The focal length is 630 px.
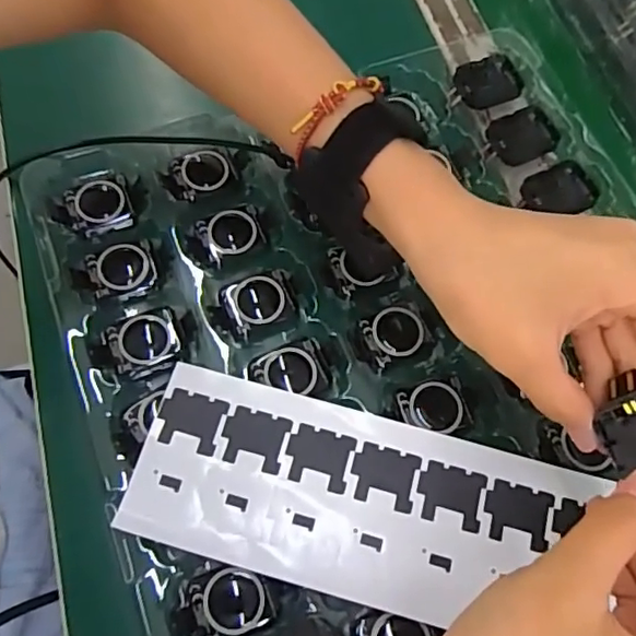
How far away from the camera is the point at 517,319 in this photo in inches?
9.21

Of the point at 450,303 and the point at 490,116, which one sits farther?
the point at 490,116

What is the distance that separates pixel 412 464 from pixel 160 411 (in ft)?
0.42

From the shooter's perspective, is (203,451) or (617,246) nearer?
(617,246)

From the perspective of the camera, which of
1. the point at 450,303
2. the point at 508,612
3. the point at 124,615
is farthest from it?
the point at 124,615

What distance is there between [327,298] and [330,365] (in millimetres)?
39

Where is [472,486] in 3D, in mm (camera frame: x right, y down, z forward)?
(75, 82, 308)

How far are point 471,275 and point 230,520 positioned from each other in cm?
16.0

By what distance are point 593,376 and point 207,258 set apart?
0.21m

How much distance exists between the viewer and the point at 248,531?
29.5 centimetres

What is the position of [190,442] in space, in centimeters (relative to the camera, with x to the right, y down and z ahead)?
(-6.2, 6.1, 31.0)

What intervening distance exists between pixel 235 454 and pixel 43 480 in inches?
6.84

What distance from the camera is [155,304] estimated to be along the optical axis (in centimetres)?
35.1

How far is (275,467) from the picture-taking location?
306 mm

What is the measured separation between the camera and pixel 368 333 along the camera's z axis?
1.139ft

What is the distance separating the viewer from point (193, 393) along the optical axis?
1.050 ft

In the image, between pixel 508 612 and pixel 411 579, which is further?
pixel 411 579

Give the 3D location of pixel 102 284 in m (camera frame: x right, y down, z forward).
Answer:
(-0.119, -0.018, 0.350)

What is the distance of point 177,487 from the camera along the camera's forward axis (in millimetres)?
301

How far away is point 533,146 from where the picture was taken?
404 millimetres

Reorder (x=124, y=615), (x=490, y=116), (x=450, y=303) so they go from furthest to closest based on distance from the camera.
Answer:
(x=490, y=116) → (x=124, y=615) → (x=450, y=303)

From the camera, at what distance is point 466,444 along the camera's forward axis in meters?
0.32

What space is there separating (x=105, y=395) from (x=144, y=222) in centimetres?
10.2
